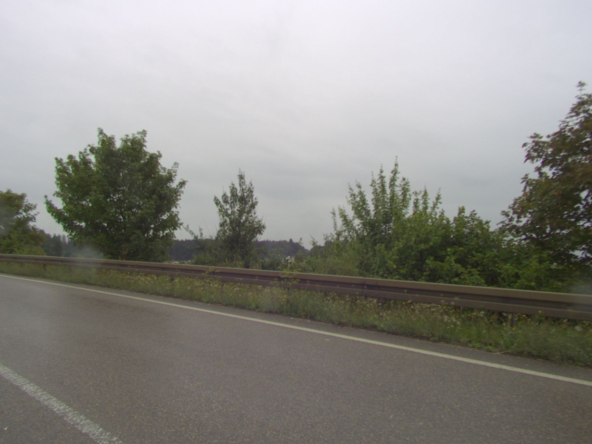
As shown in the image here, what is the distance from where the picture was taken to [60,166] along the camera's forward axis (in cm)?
1747

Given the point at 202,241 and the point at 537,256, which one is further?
the point at 202,241

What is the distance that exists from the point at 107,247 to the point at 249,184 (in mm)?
7179

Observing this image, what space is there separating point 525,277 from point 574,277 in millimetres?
1524

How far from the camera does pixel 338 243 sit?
42.9 ft

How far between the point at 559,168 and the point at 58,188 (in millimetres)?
19121

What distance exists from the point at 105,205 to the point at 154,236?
9.53ft

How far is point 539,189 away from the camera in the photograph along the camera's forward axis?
8.73 m

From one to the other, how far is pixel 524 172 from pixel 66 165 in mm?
17756

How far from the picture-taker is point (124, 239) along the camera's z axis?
18795 mm

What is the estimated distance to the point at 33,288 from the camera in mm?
10968

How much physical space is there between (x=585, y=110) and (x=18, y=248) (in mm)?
29878

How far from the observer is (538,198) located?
30.4 ft

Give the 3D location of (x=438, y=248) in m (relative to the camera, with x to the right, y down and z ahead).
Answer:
(3.13, 0.58, 9.19)

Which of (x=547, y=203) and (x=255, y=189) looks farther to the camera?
(x=255, y=189)

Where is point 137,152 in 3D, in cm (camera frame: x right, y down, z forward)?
(-705, -300, 1769)

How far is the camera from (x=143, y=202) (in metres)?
16.9

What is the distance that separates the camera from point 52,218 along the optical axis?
18.0 meters

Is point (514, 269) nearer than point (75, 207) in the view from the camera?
Yes

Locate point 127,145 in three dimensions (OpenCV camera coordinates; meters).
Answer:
(-7.53, -3.30, 17.74)

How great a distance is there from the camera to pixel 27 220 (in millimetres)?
28771

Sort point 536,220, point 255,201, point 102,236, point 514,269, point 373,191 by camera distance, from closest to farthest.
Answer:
point 514,269, point 536,220, point 373,191, point 255,201, point 102,236

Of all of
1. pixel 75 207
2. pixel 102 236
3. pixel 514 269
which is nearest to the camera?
pixel 514 269
